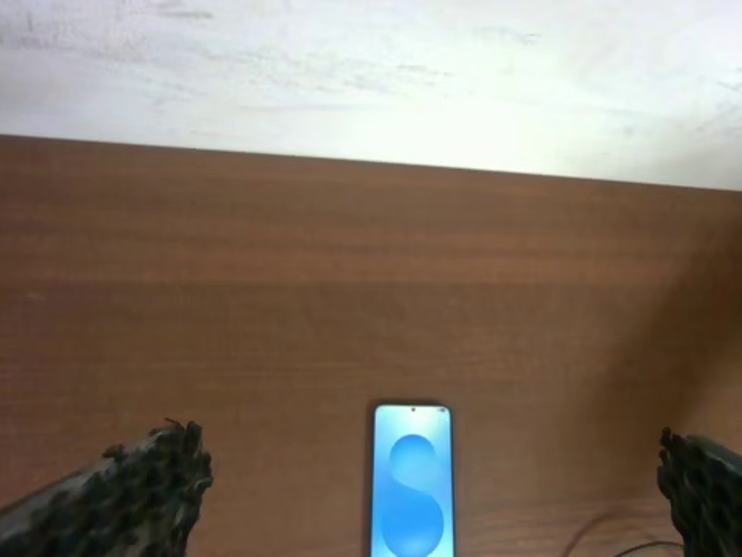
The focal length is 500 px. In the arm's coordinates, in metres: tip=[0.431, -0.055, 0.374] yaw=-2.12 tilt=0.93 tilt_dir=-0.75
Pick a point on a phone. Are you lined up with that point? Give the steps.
Phone: pixel (410, 451)
Going straight down, the gripper lands at: (322, 503)
Gap right in the image: about 0.074 m
Gap up in the image: about 0.046 m
Image right, in the arm's axes = (cos(yaw), sin(yaw)) = (cos(-2.12), sin(-2.12)) = (-0.522, -0.853)
Image up, in the arm's axes = (-sin(yaw), cos(yaw)) = (0.853, -0.522)
Move = gap right * image right + gap up * image up = 0.074 * (-0.522, -0.853) + 0.046 * (0.853, -0.522) = (0.001, -0.087) m
New position = tip + move = (0.431, -0.055) + (0.001, -0.087) = (0.432, -0.142) m
Length of the move = sqrt(0.001^2 + (-0.087)^2) = 0.087 m
Lined up (within 0.02 m)? 0.087 >= 0.02, so no
